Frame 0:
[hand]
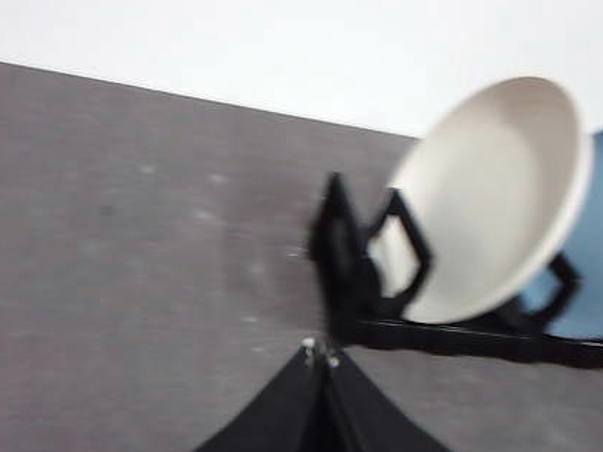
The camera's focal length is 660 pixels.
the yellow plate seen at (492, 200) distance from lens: 510 millimetres
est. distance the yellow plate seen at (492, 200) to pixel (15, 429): 361 millimetres
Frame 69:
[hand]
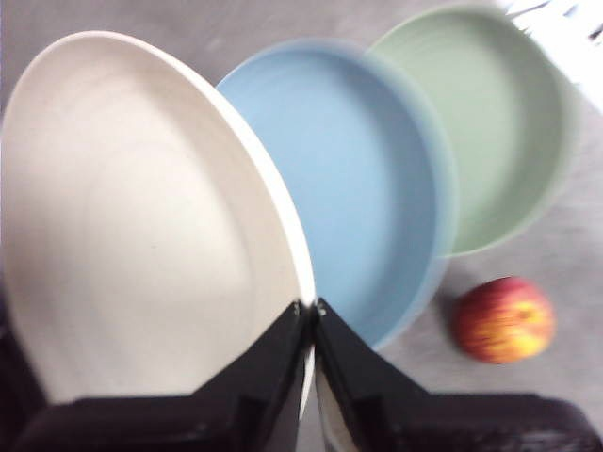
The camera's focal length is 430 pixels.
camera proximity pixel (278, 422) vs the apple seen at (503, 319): pixel (278, 422)
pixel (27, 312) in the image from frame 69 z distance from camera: 237 millimetres
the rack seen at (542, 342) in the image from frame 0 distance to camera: 496 millimetres
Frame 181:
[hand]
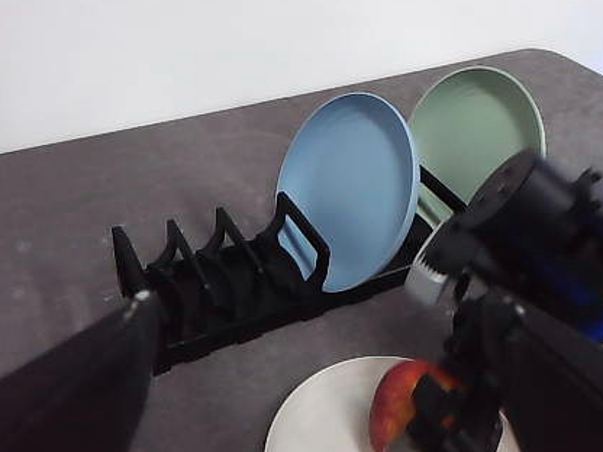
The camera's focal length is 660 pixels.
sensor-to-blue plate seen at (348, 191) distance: 666 millimetres
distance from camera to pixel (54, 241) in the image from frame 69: 218 millimetres
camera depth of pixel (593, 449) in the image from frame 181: 93 millimetres
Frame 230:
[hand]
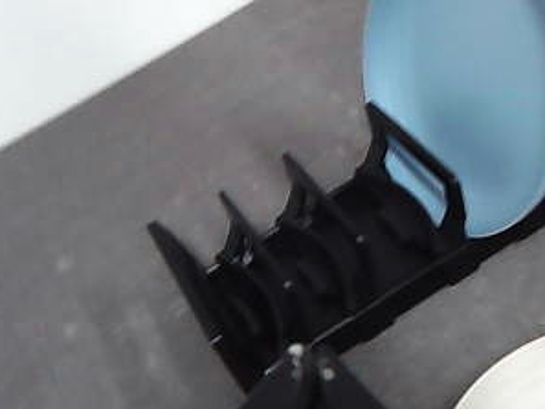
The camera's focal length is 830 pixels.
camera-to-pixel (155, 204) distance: 690 millimetres
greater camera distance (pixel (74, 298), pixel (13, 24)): pixel (13, 24)
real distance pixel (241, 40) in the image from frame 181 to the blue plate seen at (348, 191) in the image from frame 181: 371 millimetres
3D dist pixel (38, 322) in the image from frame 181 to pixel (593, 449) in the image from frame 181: 616 millimetres
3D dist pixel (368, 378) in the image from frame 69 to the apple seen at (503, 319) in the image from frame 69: 323 millimetres
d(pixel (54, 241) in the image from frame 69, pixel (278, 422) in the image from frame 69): 183 millimetres
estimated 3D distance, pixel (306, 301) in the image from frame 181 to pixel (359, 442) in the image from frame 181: 147 millimetres
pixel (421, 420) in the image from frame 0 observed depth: 422 millimetres
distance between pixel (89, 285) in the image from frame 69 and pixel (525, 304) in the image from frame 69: 334 millimetres
